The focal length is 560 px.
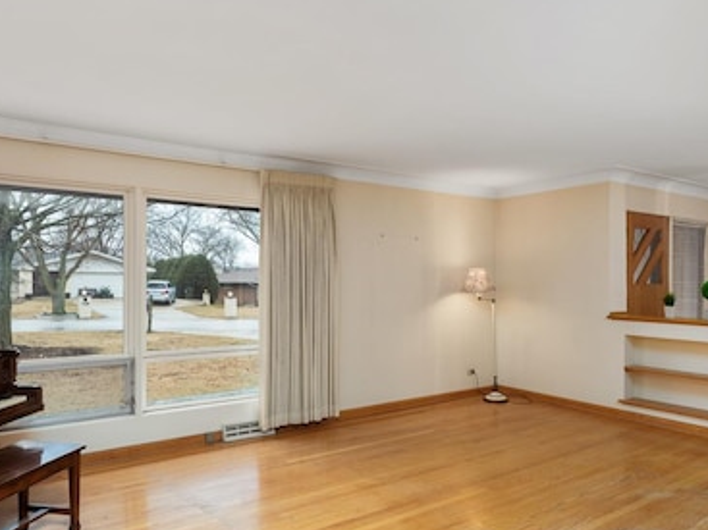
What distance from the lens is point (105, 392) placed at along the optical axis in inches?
172

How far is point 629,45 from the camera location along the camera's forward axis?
2.70 m

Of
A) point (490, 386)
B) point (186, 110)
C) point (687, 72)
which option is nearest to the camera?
point (687, 72)

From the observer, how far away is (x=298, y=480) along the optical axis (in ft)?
12.7

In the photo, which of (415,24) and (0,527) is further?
(0,527)

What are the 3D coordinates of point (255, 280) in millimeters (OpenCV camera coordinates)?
(-915, 154, 5199)

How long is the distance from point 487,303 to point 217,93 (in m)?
4.39

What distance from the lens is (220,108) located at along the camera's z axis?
3735 mm

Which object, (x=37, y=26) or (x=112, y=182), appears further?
(x=112, y=182)

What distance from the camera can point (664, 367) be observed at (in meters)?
5.60

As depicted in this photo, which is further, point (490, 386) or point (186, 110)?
point (490, 386)

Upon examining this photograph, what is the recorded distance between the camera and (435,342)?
6.22 m

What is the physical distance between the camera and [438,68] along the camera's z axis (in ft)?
9.84

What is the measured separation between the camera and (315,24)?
2506mm

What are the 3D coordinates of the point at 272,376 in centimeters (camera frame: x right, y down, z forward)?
(-73, 102, 498)

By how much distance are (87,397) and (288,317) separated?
1.75 m

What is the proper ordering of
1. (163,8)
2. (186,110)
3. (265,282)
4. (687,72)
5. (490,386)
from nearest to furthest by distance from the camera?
(163,8)
(687,72)
(186,110)
(265,282)
(490,386)

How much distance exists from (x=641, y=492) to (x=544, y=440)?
1.22 meters

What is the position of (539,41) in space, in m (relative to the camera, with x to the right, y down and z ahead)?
(0.87, -1.04, 2.66)

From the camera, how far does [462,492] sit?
363 centimetres

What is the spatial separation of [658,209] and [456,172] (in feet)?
8.01

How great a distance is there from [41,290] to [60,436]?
43.2 inches

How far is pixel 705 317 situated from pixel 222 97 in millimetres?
6487
